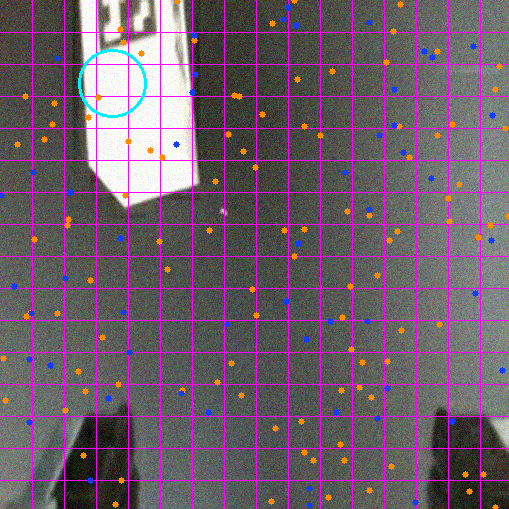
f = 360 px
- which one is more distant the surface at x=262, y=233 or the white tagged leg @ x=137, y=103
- the surface at x=262, y=233
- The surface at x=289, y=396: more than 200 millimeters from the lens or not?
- no
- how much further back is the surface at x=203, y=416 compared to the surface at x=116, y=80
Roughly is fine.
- 21 millimeters
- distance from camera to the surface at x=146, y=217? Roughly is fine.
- 145 millimeters
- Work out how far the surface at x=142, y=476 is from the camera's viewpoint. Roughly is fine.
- 137 millimeters
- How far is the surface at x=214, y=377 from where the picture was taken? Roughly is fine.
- 140 millimeters
